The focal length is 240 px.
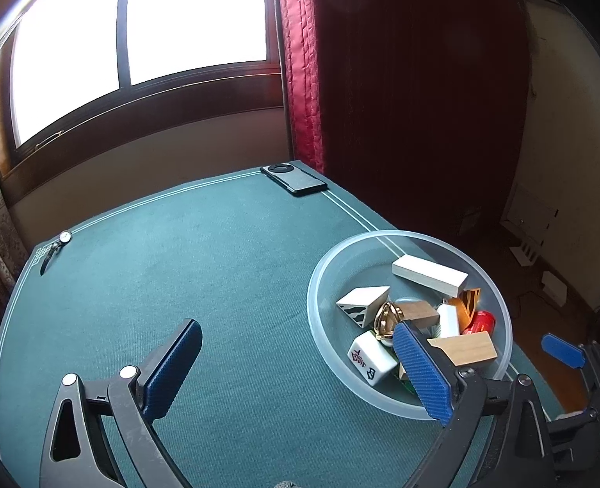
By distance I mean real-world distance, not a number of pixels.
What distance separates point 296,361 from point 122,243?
0.343 m

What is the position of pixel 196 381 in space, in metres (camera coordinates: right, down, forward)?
(-0.092, 0.121, 0.172)

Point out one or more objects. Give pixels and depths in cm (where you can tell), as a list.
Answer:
- red curtain (393, 84): 45.8 cm
- white block (428, 276): 23.2 cm
- mahjong tile (370, 358): 16.6 cm
- wristwatch (56, 246)
- black phone (296, 180): 47.1 cm
- clear plastic bowl (315, 299)

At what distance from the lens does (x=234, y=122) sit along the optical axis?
2.009 feet

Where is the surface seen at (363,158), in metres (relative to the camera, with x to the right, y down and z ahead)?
(0.153, -0.205, 0.539)

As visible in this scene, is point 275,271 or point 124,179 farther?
point 124,179

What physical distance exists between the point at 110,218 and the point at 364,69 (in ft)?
2.108

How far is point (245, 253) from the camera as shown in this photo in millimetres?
309

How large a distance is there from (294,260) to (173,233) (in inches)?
8.02

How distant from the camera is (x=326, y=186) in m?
0.461

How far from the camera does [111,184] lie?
526 mm

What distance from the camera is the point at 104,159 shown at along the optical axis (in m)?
0.482

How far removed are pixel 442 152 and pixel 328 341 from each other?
2.524 ft

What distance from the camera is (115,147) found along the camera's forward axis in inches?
19.10

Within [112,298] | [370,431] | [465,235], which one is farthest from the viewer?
[465,235]

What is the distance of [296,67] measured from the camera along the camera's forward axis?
465mm

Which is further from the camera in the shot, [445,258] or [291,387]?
[445,258]

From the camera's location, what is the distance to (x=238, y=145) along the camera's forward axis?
2.145ft
